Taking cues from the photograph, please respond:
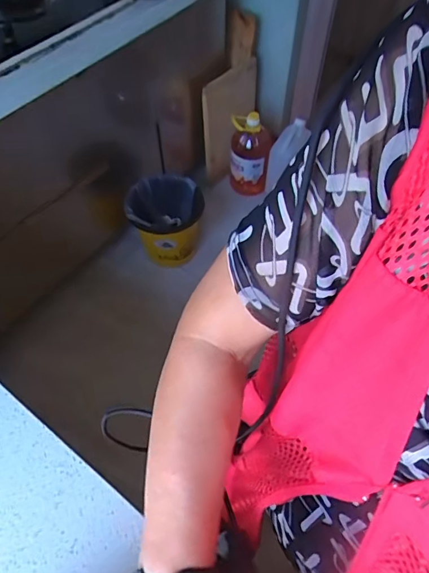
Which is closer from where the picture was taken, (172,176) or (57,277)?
(57,277)

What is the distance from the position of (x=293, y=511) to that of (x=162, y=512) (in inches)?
5.90

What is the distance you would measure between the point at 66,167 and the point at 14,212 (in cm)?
20.0

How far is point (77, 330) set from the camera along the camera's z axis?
1497 millimetres

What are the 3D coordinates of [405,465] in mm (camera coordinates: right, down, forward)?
(115, 108, 262)

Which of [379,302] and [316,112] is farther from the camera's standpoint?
[316,112]

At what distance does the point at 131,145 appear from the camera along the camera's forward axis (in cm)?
157.6

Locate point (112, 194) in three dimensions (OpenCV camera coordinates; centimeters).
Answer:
(-35.4, -31.9, 149.8)

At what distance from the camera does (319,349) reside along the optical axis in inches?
11.07

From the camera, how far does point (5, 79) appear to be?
96.5 cm

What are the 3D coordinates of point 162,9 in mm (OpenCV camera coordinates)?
(-147, -779, 1222)

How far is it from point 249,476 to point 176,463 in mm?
156

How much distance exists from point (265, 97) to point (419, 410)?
5.547 ft

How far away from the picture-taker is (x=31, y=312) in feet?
4.568

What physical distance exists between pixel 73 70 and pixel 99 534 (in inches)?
40.07

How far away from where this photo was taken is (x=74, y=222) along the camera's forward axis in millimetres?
1414

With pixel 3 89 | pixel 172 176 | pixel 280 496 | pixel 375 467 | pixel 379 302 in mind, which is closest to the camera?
pixel 379 302

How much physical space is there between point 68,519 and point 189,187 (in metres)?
1.251

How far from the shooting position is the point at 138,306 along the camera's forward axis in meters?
1.610

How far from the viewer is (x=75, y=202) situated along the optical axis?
137.7 cm

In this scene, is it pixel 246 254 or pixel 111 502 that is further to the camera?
pixel 111 502

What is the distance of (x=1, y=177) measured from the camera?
3.562 feet

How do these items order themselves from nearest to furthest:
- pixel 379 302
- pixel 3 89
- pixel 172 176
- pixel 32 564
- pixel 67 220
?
pixel 379 302
pixel 32 564
pixel 3 89
pixel 67 220
pixel 172 176
